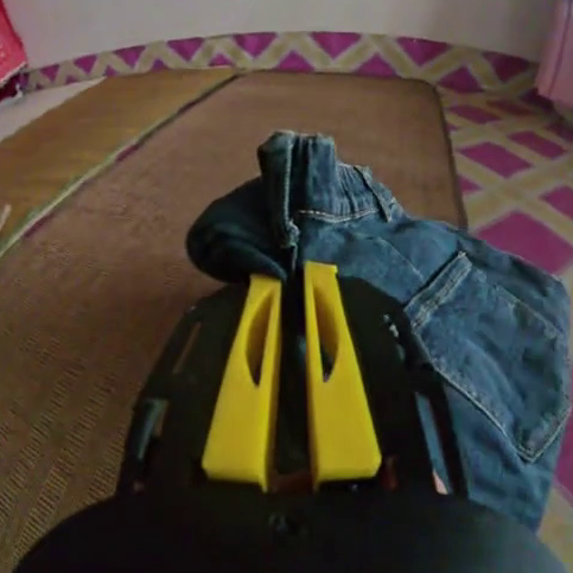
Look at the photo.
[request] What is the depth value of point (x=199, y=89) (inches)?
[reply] It's 48.9 inches away.
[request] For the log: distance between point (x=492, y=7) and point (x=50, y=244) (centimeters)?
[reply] Around 184.6 centimeters, point to point.
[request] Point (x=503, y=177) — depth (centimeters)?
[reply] Close to 73.3 centimeters.
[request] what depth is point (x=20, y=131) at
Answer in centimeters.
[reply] 122.8 centimeters, roughly.
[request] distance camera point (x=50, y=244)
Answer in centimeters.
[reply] Maybe 64.4 centimeters.
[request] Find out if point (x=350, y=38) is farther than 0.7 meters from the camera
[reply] yep
